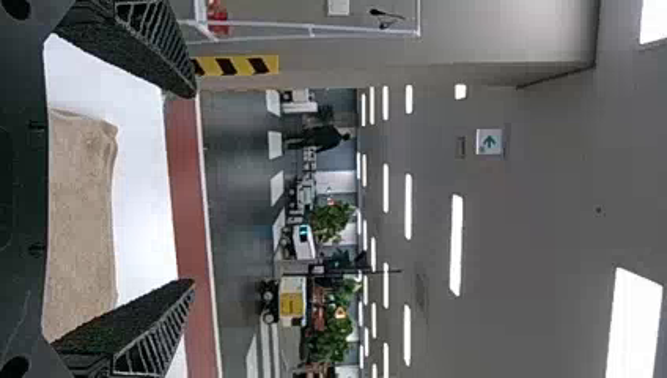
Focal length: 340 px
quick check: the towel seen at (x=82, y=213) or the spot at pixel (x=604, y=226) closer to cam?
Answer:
The towel seen at (x=82, y=213).
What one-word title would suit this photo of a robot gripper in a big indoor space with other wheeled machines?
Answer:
Robotics
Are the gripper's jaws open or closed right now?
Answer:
The gripper is open, with its two jaws spread well apart.
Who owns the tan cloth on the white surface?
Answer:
Can't tell from the photo.
